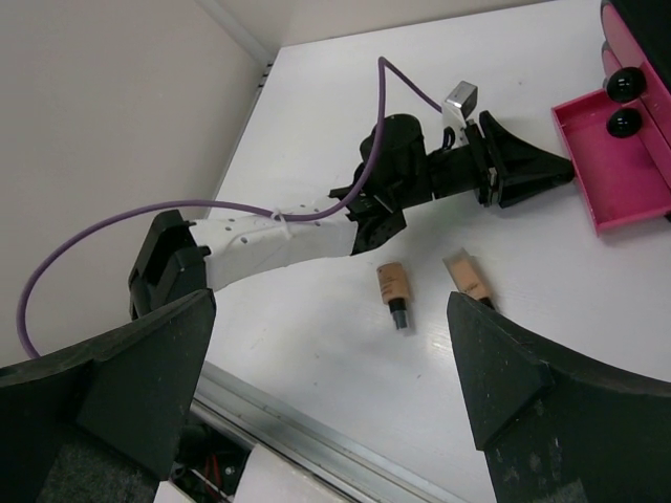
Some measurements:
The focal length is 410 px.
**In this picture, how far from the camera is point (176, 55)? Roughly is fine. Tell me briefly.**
Estimated at 83 cm.

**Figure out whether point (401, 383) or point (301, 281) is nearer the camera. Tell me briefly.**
Point (401, 383), it seems.

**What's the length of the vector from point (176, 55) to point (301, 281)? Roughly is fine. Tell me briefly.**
Looks like 55 cm.

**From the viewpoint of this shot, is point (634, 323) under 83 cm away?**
yep

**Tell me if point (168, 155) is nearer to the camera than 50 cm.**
nope

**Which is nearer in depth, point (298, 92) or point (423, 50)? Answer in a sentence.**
Point (423, 50) is the nearer one.

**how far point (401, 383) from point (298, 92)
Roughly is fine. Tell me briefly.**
Just about 62 cm.

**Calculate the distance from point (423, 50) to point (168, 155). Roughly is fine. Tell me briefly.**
Roughly 54 cm in a straight line.

